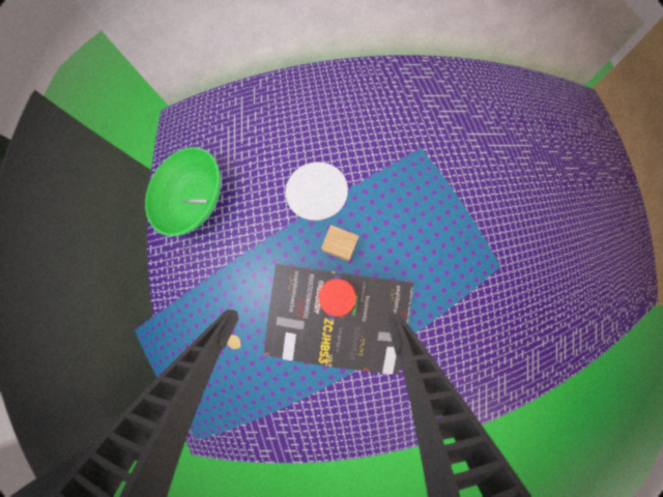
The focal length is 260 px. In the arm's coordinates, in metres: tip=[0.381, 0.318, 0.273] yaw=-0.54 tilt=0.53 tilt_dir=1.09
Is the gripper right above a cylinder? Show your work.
Cylinder: at (337, 297)
Where the gripper would land: (331, 298)
Error right in the picture ~ 0.008 m
Error up in the picture ~ 0.001 m
Picture right, in the arm's axes = (cos(yaw), sin(yaw)) = (cos(-0.54), sin(-0.54)) = (0.858, -0.514)
Picture up, in the arm's axes = (-sin(yaw), cos(yaw)) = (0.514, 0.858)
Move = error right * picture right + error up * picture up = 0.008 * (0.858, -0.514) + 0.001 * (0.514, 0.858) = (0.007, -0.003) m
Target = tip + move = (0.381, 0.318) + (0.007, -0.003) = (0.388, 0.315) m
Length of the move = sqrt(0.007**2 + (-0.003)**2) = 0.008 m
Lined up (within 0.02 m)? 0.008 < 0.02, so yes
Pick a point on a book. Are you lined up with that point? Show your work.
Book: at (330, 334)
Where the gripper would land: (331, 298)
Error right in the picture ~ -0.001 m
Error up in the picture ~ -0.049 m
Picture right, in the arm's axes = (cos(yaw), sin(yaw)) = (cos(-0.54), sin(-0.54)) = (0.858, -0.514)
Picture up, in the arm's axes = (-sin(yaw), cos(yaw)) = (0.514, 0.858)
Move = error right * picture right + error up * picture up = -0.001 * (0.858, -0.514) + (-0.049) * (0.514, 0.858) = (-0.026, -0.042) m
Target = tip + move = (0.381, 0.318) + (-0.026, -0.042) = (0.355, 0.276) m
Length of the move = sqrt((-0.026)**2 + (-0.042)**2) = 0.049 m
Lined up (within 0.02 m)? 0.049 >= 0.02, so no
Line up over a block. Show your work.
Block: at (339, 242)
Where the gripper would land: (331, 298)
Error right in the picture ~ 0.009 m
Error up in the picture ~ 0.068 m
Picture right, in the arm's axes = (cos(yaw), sin(yaw)) = (cos(-0.54), sin(-0.54)) = (0.858, -0.514)
Picture up, in the arm's axes = (-sin(yaw), cos(yaw)) = (0.514, 0.858)
Move = error right * picture right + error up * picture up = 0.009 * (0.858, -0.514) + 0.068 * (0.514, 0.858) = (0.043, 0.054) m
Target = tip + move = (0.381, 0.318) + (0.043, 0.054) = (0.424, 0.372) m
Length of the move = sqrt(0.043**2 + 0.054**2) = 0.069 m
Lined up already (within 0.02 m)? 0.069 >= 0.02, so no
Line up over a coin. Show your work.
Coin: at (234, 342)
Where the gripper would land: (331, 298)
Error right in the picture ~ -0.140 m
Error up in the picture ~ -0.071 m
Picture right, in the arm's axes = (cos(yaw), sin(yaw)) = (cos(-0.54), sin(-0.54)) = (0.858, -0.514)
Picture up, in the arm's axes = (-sin(yaw), cos(yaw)) = (0.514, 0.858)
Move = error right * picture right + error up * picture up = -0.140 * (0.858, -0.514) + (-0.071) * (0.514, 0.858) = (-0.157, 0.011) m
Target = tip + move = (0.381, 0.318) + (-0.157, 0.011) = (0.224, 0.329) m
Length of the move = sqrt((-0.157)**2 + 0.011**2) = 0.157 m
Lined up already (within 0.02 m)? 0.157 >= 0.02, so no
